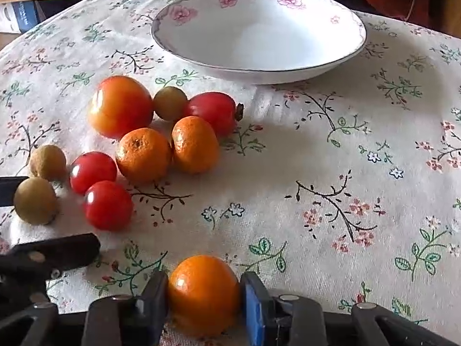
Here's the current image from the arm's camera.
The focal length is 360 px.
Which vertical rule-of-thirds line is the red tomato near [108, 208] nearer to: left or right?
Left.
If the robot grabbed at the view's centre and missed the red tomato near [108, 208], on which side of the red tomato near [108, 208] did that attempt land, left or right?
Right.
